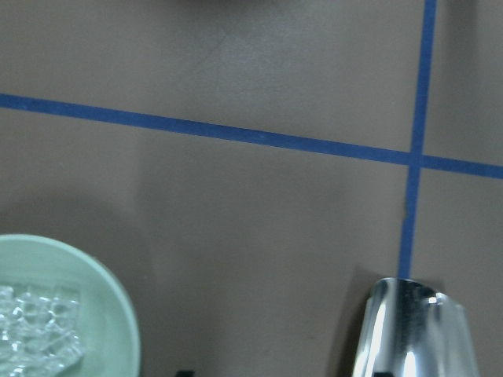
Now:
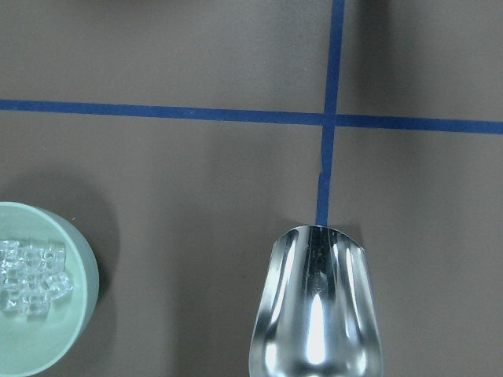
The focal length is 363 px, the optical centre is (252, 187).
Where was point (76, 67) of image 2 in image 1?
[117, 66]
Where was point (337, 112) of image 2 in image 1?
[424, 153]
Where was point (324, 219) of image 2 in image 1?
[407, 271]
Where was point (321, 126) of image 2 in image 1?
[406, 166]
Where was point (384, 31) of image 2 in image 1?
[472, 73]
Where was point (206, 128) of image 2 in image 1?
[277, 157]
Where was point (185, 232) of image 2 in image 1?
[243, 281]
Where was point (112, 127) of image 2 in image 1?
[159, 145]
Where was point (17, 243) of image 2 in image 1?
[10, 289]
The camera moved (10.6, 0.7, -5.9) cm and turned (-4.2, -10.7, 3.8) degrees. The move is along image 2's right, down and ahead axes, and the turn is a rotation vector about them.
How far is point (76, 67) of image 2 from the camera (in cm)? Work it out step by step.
In image 1: (117, 66)
Lens distortion: small
With the camera's turn undone = (117, 66) rotated by (4.2, 10.7, -3.8) degrees = (179, 50)
Shift in x = 179 − 76 = 103 px
Pixels from centre = 179 − 252 = -73 px
Depth = (focal length × move right − pixels from centre × move ahead) ÷ shift = (363 × 10.6 − (-73) × (-5.9)) ÷ 103 = (3847.8 − 430.7) ÷ 103 = 3417.1 ÷ 103 = 33.2 cm
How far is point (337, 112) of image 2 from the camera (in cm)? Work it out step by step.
In image 1: (424, 153)
Lens distortion: small
With the camera's turn undone = (424, 153) rotated by (4.2, 10.7, -3.8) degrees = (515, 105)
Shift in x = 515 − 337 = 178 px
Pixels from centre = 515 − 252 = 263 px
Depth = (focal length × move right − pixels from centre × move ahead) ÷ shift = (363 × 10.6 − 263 × (-5.9)) ÷ 178 = (3847.8 − (-1551.7)) ÷ 178 = 5399.5 ÷ 178 = 30.3 cm
